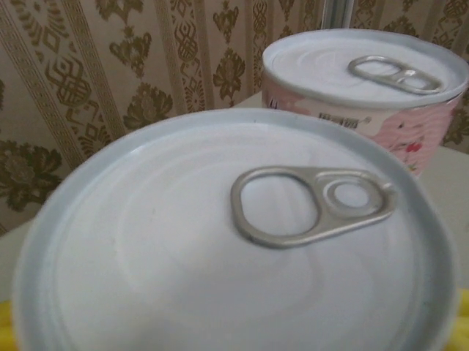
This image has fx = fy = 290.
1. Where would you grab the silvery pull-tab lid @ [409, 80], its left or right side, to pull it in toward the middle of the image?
Left
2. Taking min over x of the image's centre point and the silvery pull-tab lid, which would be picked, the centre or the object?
The centre
